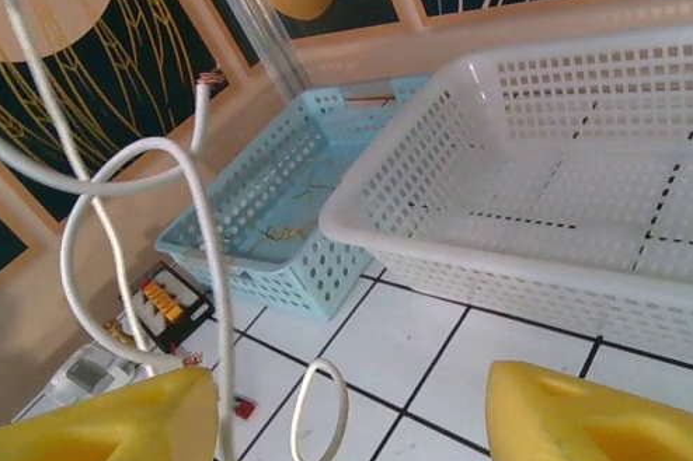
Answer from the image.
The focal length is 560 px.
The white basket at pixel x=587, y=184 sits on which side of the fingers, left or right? right
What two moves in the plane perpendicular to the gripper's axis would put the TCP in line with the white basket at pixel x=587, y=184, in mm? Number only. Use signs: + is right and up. 215, -138
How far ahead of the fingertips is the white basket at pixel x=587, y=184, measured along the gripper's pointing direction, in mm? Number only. 365
